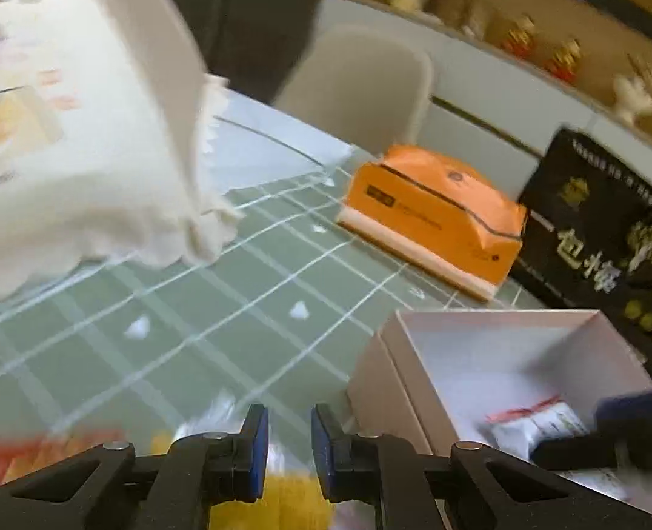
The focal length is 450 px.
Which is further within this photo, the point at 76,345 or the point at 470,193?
the point at 470,193

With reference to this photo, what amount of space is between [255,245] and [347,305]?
8.6 centimetres

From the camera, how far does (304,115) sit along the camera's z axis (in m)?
1.187

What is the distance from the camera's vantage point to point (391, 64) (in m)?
1.107

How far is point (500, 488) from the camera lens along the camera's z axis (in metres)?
0.072

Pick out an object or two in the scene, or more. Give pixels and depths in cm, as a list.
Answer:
- beige chair (360, 81): 113.4 cm
- box (488, 330): 25.7 cm

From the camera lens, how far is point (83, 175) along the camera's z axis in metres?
0.264

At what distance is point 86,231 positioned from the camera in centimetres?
27.3

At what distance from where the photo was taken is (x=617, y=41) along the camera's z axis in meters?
1.004

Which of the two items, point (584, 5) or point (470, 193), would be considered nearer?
point (470, 193)

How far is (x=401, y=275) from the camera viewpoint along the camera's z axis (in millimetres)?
375

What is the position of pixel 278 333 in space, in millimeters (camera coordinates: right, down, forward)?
(-30, 43, 283)

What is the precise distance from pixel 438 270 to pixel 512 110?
879 millimetres

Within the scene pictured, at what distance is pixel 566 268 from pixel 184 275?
13.64 inches

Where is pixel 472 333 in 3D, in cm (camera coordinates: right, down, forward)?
(8.5, 3.8, 25.2)

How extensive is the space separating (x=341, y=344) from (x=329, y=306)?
0.117 feet

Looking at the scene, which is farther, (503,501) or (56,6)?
(56,6)

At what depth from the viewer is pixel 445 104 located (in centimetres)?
114.8
